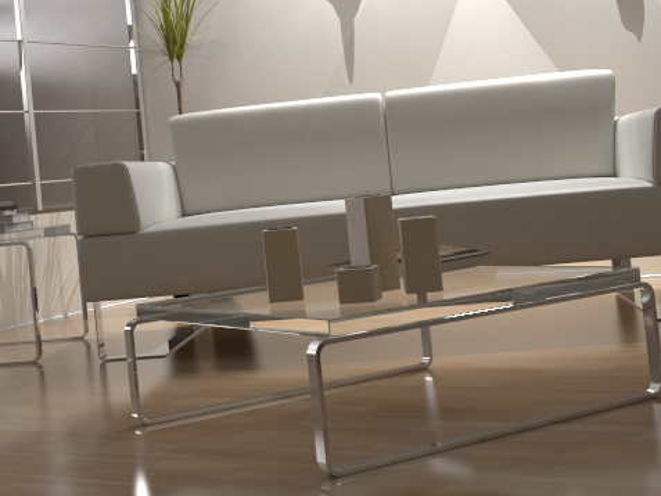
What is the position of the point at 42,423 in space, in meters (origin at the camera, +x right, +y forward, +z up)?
(-0.63, 2.66, -0.38)

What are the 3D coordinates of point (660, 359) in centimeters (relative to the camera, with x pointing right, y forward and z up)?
(62, 243, -21)

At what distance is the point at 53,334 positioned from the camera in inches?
173

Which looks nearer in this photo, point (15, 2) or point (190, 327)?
point (190, 327)

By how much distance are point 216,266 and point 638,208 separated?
1132 mm

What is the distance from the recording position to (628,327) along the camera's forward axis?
336 centimetres

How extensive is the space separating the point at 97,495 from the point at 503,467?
25.5 inches

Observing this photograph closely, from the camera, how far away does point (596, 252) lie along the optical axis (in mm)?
3307

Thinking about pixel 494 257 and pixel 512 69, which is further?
pixel 512 69

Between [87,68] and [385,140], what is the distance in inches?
91.0

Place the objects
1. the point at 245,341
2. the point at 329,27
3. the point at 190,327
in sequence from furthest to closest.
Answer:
1. the point at 329,27
2. the point at 190,327
3. the point at 245,341

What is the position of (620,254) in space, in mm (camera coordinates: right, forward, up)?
(754, 3304, -10)

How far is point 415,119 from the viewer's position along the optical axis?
3.96 m

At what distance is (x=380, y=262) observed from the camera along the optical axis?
7.69ft

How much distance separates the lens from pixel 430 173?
12.9ft

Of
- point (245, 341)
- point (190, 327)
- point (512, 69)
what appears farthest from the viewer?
point (512, 69)

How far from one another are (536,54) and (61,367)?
7.34 feet

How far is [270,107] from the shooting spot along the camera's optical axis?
13.2 ft

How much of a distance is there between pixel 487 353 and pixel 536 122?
107 cm

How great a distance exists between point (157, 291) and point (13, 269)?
5.26 feet

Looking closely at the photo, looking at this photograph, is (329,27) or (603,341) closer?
(603,341)

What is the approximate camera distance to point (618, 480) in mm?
1855

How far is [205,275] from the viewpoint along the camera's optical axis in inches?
133
